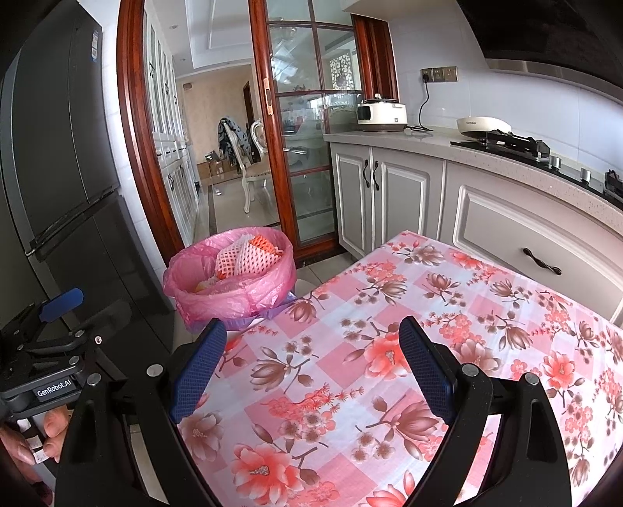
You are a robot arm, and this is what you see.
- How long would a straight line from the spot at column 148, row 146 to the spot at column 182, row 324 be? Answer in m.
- 0.998 metres.
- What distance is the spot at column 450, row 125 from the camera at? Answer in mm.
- 1009 millimetres.
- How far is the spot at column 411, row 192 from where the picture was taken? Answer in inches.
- 31.1 inches.
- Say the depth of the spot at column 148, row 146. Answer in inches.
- 36.5 inches.
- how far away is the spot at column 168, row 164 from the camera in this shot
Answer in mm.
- 1561 millimetres.
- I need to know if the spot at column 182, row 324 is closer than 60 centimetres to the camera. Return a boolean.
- False
